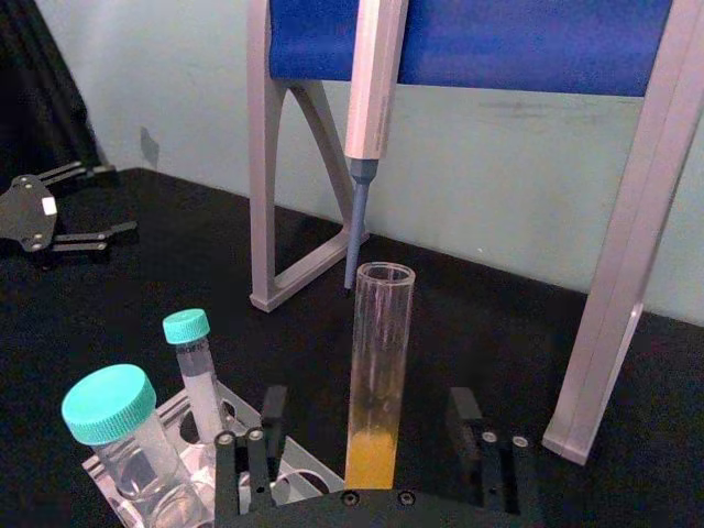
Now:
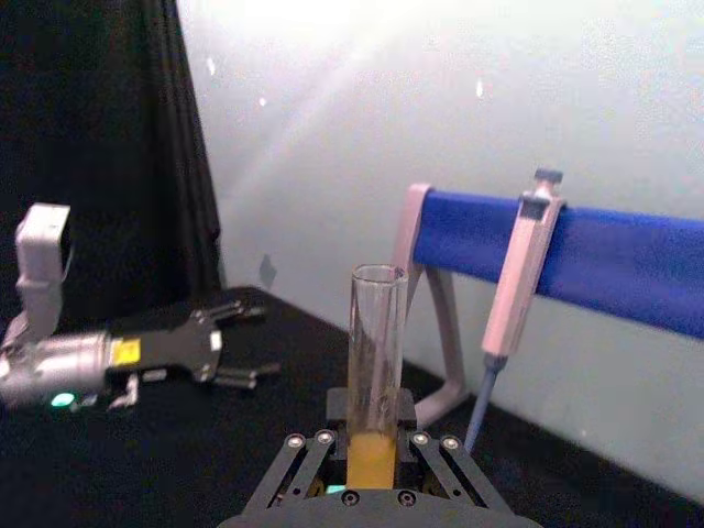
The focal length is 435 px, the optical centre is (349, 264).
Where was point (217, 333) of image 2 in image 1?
[50, 199]
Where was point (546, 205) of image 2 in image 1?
out of view
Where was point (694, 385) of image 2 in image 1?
[575, 176]
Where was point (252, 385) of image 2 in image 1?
[102, 247]
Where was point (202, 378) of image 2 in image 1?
[35, 248]
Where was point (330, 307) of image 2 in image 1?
[221, 172]
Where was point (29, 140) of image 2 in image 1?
out of view
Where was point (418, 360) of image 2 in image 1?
[316, 210]
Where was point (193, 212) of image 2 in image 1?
[41, 87]
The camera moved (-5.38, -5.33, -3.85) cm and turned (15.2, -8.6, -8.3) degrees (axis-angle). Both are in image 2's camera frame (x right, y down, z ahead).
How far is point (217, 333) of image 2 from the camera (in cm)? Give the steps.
Match in image 1: (50, 199)
Lens distortion: small
Without the rotation = (50, 199) rotated by (-15.2, 8.6, 8.3) degrees = (144, 281)
Disparity in x = 144 - 217 = -73 px
Pixels from centre = 144 - 349 = -205 px
Depth = (focal length * move right - pixels from centre * move ahead) / disparity = (435 * (-5.38) - (-205) * (-3.85)) / (-73) = (-2340.3 - 789.25) / (-73) = -3129.55 / (-73) = 42.9 cm
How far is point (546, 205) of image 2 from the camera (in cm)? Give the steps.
Match in image 1: out of view, so can't triangulate
Depth by eye: about 29.2 cm
